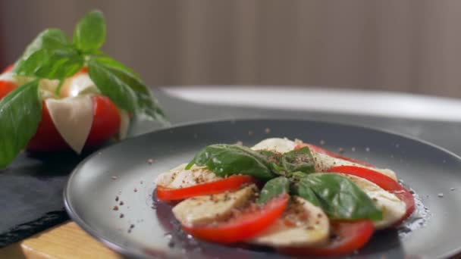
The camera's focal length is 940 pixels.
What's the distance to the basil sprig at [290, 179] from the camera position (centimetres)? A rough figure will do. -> 56 centimetres
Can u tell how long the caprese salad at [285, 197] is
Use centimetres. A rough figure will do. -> 15 centimetres
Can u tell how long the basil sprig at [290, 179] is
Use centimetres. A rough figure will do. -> 11 centimetres
